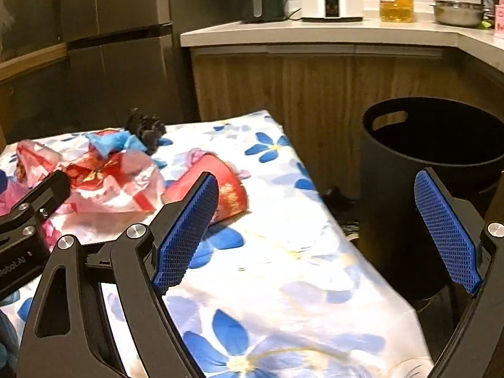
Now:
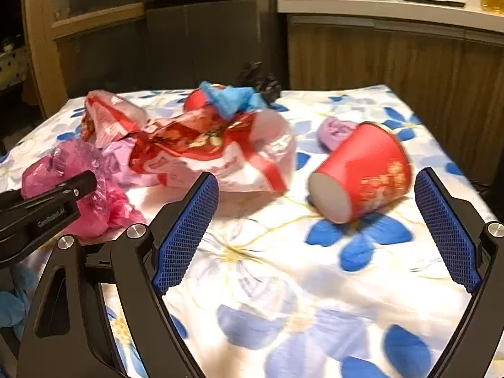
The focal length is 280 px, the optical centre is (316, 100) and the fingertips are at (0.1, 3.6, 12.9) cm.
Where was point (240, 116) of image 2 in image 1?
[111, 156]
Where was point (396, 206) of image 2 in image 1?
[237, 219]
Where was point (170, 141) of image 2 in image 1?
[71, 178]
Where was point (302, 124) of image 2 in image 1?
[181, 155]
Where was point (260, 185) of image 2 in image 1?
[131, 206]
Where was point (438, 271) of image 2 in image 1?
[263, 271]
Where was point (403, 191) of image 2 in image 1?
[240, 207]
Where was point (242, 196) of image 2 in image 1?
[123, 215]
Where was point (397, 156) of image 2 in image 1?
[228, 179]
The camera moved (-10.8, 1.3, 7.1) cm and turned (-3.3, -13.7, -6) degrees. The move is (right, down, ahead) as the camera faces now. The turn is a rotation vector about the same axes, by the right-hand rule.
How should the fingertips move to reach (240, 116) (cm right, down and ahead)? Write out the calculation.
Same point in image 1: (111, 156)
Lens distortion: too large to triangulate
Estimated depth ~ 23.7 cm
Right of the camera ~ -6.7 cm
Down from the camera ~ 1.4 cm
Offset = (right, down, depth) - fingertips = (-6.7, 1.4, 23.7) - (0.1, 3.6, 12.9) = (-6.8, -2.2, 10.8) cm
Would closing now pinch that exact spot? no
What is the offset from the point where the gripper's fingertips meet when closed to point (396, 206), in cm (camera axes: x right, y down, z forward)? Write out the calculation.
Same point in image 1: (237, 219)
Lens distortion: too large to triangulate
Estimated depth ~ 25.0 cm
Right of the camera ~ 7.7 cm
Down from the camera ~ 10.3 cm
Offset = (right, down, depth) - fingertips = (7.7, 10.3, 25.0) - (0.1, 3.6, 12.9) = (7.6, 6.7, 12.1) cm
Would closing now pinch that exact spot? no
